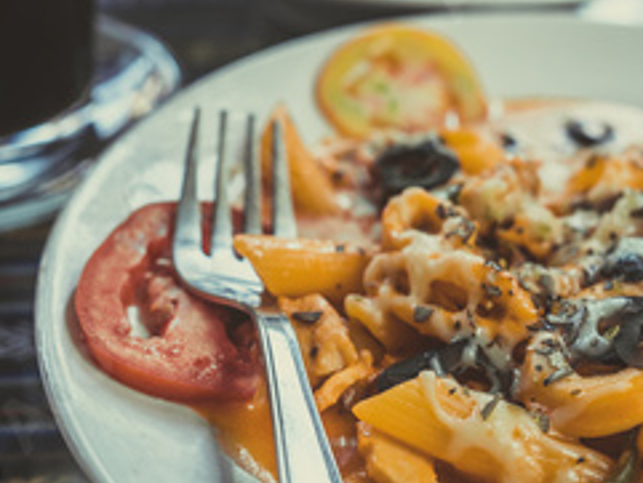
Figure out the length of the yellow tomato slice at column 398, row 84. Give it in inches. Digits only.
=> 2.0
Judging by the image, how wide do you think the sliced tomato at column 161, row 318 is? Give it in inches. Digits only.
=> 1.9
Estimate depth: the yellow tomato slice at column 398, row 84. Give it in inches. Digits only.
=> 23.9
